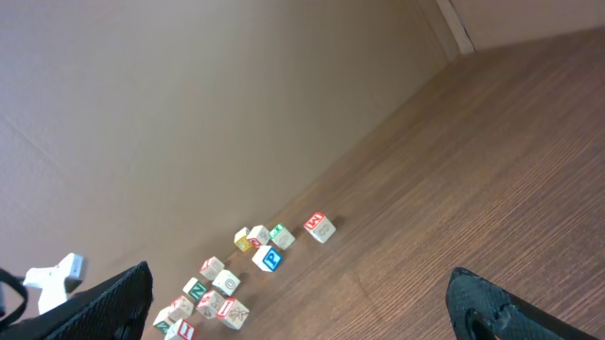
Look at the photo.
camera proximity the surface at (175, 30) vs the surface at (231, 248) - the surface at (175, 30)
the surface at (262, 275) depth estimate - 496mm
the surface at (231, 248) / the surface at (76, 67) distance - 427mm
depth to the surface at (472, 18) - 601mm
